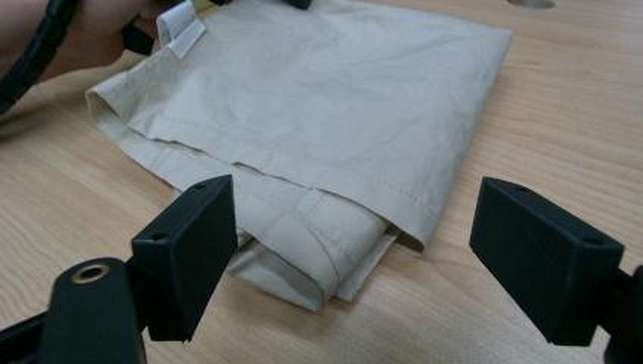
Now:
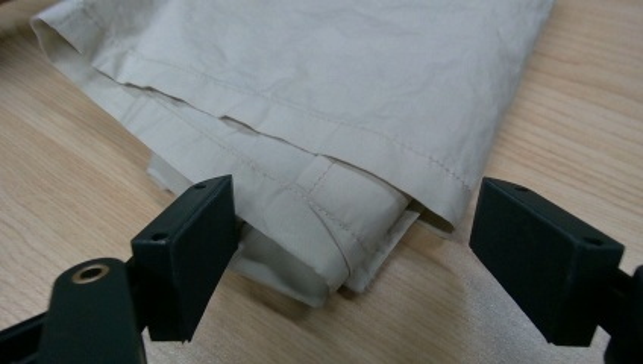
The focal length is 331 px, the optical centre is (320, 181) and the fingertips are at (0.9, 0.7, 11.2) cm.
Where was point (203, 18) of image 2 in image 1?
[218, 88]
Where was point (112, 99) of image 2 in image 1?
[142, 151]
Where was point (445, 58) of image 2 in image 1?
[410, 116]
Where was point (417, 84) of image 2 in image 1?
[389, 135]
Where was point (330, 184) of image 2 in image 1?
[322, 211]
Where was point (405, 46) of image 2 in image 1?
[379, 108]
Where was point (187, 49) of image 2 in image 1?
[205, 112]
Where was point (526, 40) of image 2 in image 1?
[475, 102]
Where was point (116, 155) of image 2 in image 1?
[140, 198]
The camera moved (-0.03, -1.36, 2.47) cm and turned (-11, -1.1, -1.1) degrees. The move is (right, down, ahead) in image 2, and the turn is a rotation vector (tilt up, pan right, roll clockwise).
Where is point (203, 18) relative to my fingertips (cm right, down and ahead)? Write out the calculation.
Match in image 1: (218, 88)
Lens distortion: small
With the camera's turn undone = (218, 88) rotated by (11, 1.1, 1.1) degrees = (220, 13)
Shift in x = 220 - 203 = 17 px
Pixels from centre = 220 - 320 = -100 px
Depth = (focal length * move right - pixels from centre * move ahead) / shift = (331 * (-0.03) - (-100) * 2.47) / 17 = (-9.93 - (-247)) / 17 = 237.07 / 17 = 13.9 cm
Right of the camera = (x - centre x) * depth / focal length = (203 - 320) * 13.9 / 331 = -4.9 cm
Down from the camera = (y - centre y) * depth / focal length = (18 - 181) * 13.9 / 331 = -6.8 cm
Offset = (right, down, depth) - fingertips = (-4.9, -6.8, 13.9) - (0.9, 0.7, 11.2) = (-5.8, -7.5, 2.7) cm
Is that point where the fingertips would close? no
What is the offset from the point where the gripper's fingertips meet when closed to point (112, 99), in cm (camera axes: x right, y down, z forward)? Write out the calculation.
Match in image 1: (142, 151)
Lens distortion: small
With the camera's turn undone = (142, 151) rotated by (11, 1.1, 1.1) degrees = (145, 82)
Shift in x = 145 - 112 = 33 px
Pixels from centre = 145 - 320 = -175 px
Depth = (focal length * move right - pixels from centre * move ahead) / shift = (331 * (-0.03) - (-175) * 2.47) / 33 = (-9.93 - (-432.25)) / 33 = 422.32 / 33 = 12.8 cm
Right of the camera = (x - centre x) * depth / focal length = (112 - 320) * 12.8 / 331 = -8.0 cm
Down from the camera = (y - centre y) * depth / focal length = (99 - 181) * 12.8 / 331 = -3.2 cm
Offset = (right, down, depth) - fingertips = (-8.0, -3.2, 12.8) - (0.9, 0.7, 11.2) = (-8.9, -3.9, 1.6) cm
Is that point where the fingertips would close? no
